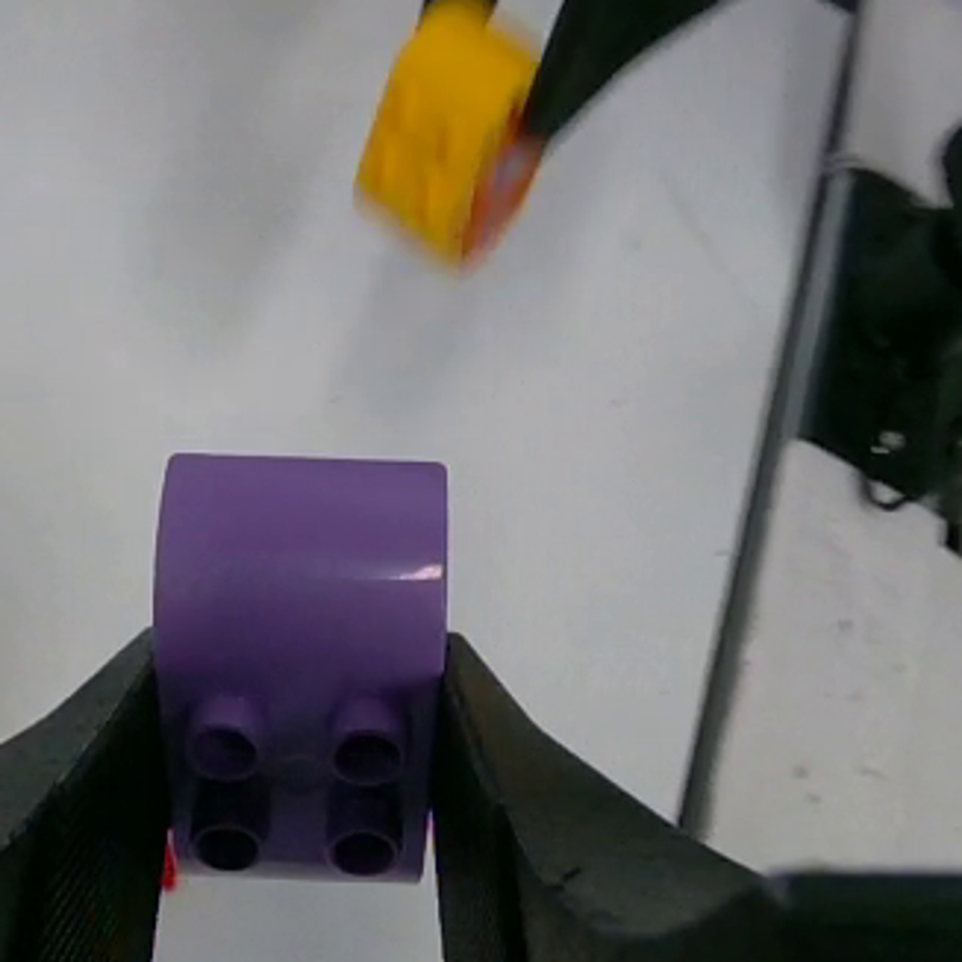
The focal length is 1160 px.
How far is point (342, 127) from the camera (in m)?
0.55
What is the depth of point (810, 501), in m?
0.55
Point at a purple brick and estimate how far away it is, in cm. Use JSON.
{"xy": [301, 578], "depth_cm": 12.0}
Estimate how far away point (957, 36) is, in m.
0.74
